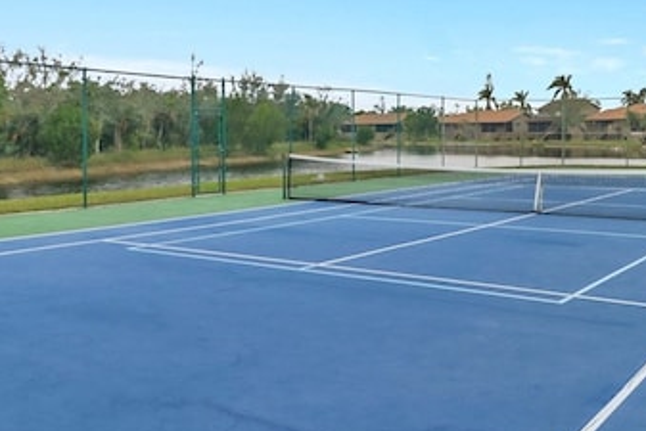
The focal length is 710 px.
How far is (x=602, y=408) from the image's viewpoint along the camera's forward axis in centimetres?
389

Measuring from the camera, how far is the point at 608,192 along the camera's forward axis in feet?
57.8

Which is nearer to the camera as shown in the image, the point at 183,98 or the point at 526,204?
the point at 526,204

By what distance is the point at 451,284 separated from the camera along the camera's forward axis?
7.24m

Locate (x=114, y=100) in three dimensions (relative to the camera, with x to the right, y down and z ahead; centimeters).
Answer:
(-569, -319, 2002)

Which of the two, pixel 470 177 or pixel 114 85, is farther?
pixel 470 177

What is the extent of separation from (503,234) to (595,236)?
1.35 meters

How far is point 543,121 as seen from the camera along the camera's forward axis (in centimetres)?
2823

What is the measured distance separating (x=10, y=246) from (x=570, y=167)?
21.3 m

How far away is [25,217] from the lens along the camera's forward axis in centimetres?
1333

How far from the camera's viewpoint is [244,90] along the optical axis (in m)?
20.3

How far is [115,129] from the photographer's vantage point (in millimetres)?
19918

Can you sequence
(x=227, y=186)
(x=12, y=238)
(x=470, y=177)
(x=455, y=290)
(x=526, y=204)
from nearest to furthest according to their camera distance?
(x=455, y=290) → (x=12, y=238) → (x=526, y=204) → (x=227, y=186) → (x=470, y=177)

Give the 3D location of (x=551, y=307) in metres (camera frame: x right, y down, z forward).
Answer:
(2.02, 0.81, 6.17)

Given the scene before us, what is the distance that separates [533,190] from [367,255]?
11.1 m

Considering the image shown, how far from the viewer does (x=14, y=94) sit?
2045cm

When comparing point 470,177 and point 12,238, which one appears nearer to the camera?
point 12,238

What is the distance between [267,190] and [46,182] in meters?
7.19

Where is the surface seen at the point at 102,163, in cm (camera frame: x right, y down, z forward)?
(-589, -144, 1985)

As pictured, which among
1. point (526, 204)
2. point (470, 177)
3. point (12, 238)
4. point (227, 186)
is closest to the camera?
point (12, 238)

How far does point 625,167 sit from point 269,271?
20.6m

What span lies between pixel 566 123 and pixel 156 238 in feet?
67.1

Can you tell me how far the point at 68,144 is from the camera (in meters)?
21.6
